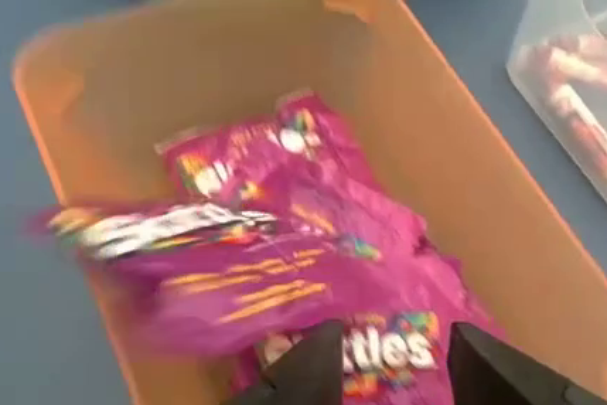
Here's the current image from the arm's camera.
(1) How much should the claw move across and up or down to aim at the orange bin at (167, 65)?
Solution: The sideways and vertical offset from the gripper's axis to the orange bin at (167, 65) is 3.1 inches left and 2.4 inches up.
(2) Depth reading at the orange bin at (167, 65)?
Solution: The z-distance from the camera to the orange bin at (167, 65) is 6.4 inches.
